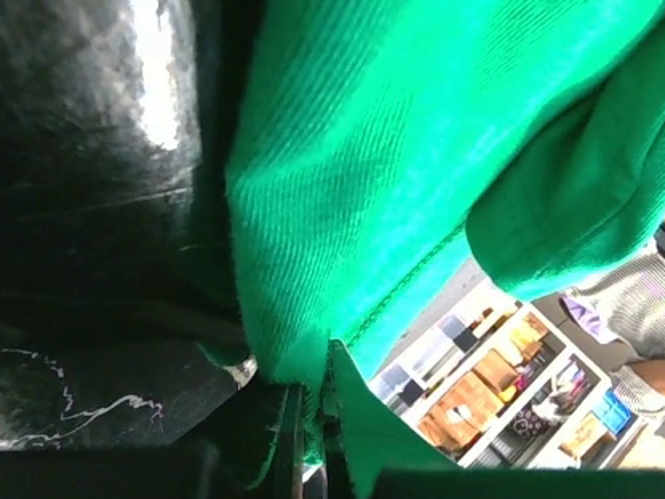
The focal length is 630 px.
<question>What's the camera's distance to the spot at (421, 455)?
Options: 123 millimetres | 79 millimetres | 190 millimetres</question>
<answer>79 millimetres</answer>
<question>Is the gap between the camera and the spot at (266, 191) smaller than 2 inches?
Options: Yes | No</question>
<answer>No</answer>
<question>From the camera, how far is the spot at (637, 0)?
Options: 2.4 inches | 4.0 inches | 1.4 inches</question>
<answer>4.0 inches</answer>
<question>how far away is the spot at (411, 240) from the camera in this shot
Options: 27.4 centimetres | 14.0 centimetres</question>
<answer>14.0 centimetres</answer>
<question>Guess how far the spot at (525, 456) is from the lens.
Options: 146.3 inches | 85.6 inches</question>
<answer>146.3 inches</answer>
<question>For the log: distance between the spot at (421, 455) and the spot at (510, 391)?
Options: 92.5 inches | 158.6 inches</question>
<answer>158.6 inches</answer>
